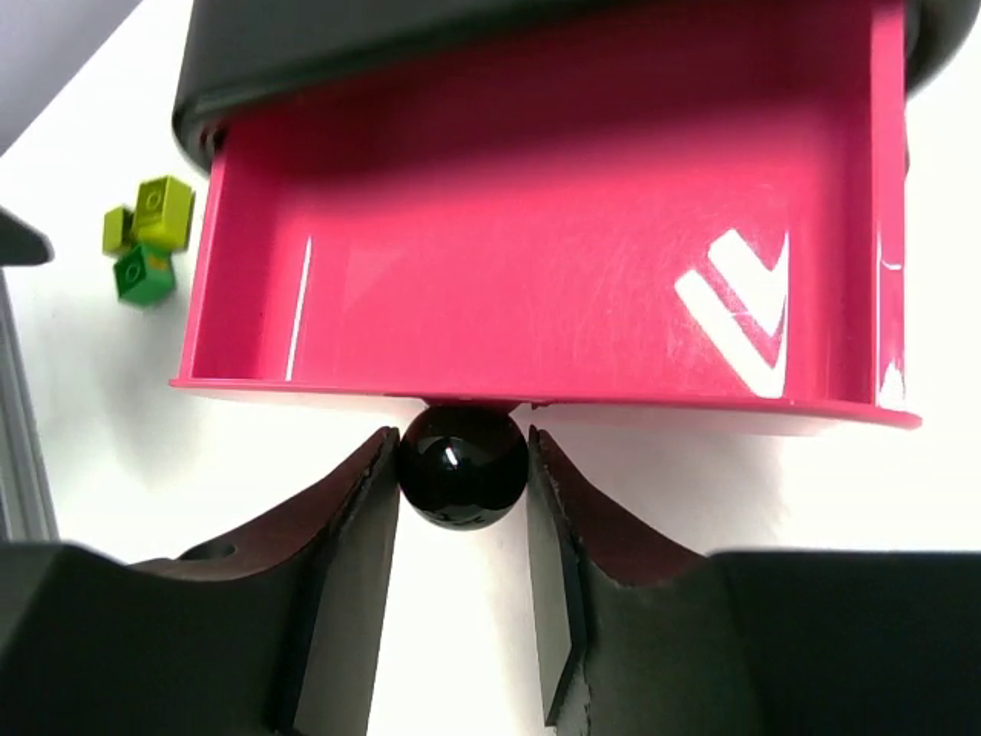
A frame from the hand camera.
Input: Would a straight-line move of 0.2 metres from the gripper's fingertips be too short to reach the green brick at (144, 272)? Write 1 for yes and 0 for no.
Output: 1
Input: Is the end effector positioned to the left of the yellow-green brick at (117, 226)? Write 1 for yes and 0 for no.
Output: 0
